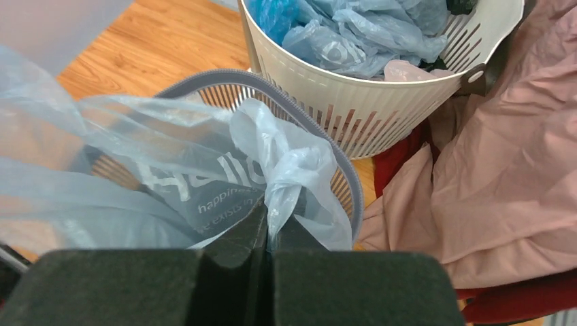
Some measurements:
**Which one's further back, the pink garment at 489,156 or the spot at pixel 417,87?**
the pink garment at 489,156

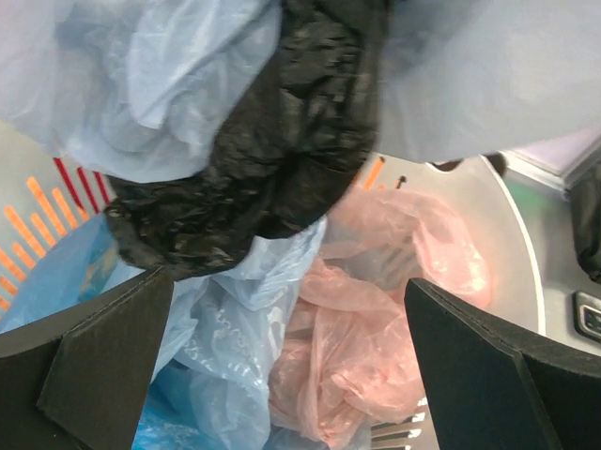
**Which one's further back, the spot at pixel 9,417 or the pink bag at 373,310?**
the pink bag at 373,310

